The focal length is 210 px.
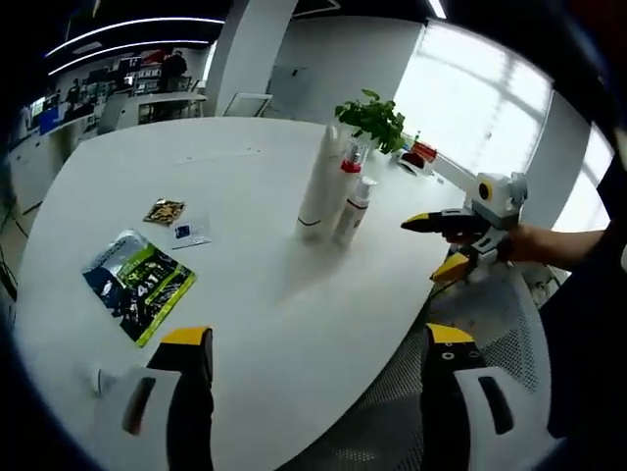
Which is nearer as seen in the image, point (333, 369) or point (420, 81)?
point (333, 369)

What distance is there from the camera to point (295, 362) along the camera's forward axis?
0.18 meters

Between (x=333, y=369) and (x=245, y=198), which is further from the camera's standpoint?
(x=245, y=198)

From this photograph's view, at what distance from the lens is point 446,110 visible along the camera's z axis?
1692 millimetres

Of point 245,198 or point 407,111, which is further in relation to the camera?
point 407,111

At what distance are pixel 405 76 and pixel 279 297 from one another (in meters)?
2.77

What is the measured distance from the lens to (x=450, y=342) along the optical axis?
0.07 meters

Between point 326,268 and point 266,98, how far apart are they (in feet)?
4.59

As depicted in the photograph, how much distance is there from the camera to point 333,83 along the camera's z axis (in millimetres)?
2350

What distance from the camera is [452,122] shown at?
170.4 centimetres

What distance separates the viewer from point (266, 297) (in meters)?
0.23

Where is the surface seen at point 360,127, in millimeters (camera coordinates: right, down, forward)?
(206, -526, 903)

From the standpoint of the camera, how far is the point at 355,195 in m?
0.30

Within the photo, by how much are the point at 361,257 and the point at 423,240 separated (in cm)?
22.8

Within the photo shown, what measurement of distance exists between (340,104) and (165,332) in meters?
2.99

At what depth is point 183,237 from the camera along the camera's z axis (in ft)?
0.84

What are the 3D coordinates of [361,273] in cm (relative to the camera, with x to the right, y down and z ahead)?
(6.9, 6.1, 31.8)

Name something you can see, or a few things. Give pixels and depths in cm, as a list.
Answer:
- small card (191, 232): 27.1 cm
- round white table (245, 255): 27.4 cm
- small gold packet (164, 211): 27.9 cm
